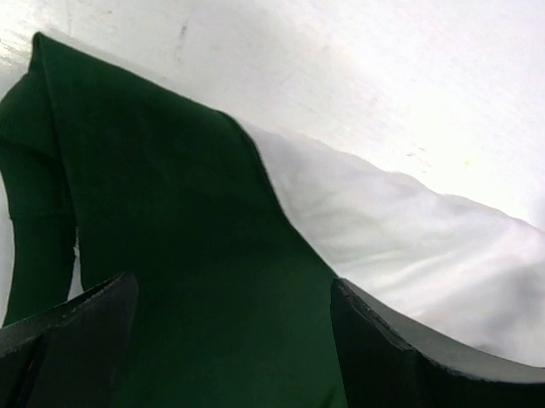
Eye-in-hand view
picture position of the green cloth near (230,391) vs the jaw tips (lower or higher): lower
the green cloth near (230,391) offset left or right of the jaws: left by 0.4 centimetres
